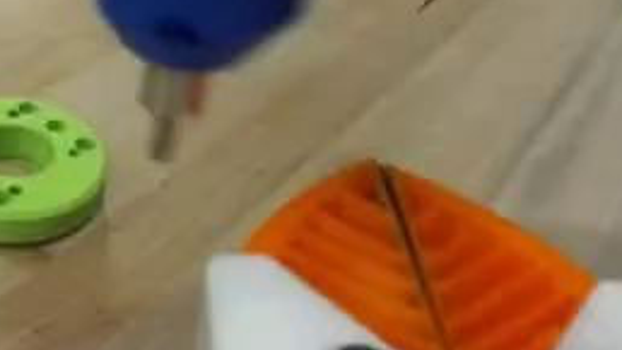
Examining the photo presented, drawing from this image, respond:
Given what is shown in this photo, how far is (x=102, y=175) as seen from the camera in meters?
0.397

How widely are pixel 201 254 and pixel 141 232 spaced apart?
30mm

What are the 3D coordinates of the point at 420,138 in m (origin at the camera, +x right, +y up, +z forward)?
(0.062, 0.021, 0.530)

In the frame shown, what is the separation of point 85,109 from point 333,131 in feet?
0.467

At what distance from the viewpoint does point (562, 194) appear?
0.524 metres

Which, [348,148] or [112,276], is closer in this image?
[112,276]

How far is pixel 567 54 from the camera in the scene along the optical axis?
2.190 ft

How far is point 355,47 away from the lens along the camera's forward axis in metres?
0.597

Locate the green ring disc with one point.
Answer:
[13, 167]

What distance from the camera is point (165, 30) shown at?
0.415 ft

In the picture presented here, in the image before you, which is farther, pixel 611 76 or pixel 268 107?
pixel 611 76

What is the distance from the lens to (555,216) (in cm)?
50.5

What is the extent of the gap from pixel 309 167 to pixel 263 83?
0.080 meters

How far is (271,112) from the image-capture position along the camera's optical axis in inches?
20.04

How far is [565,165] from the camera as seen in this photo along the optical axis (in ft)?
1.798

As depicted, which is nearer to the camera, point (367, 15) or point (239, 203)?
point (239, 203)

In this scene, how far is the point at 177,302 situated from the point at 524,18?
1.394 feet

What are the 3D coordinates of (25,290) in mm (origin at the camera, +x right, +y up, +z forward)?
(-120, -49, 356)
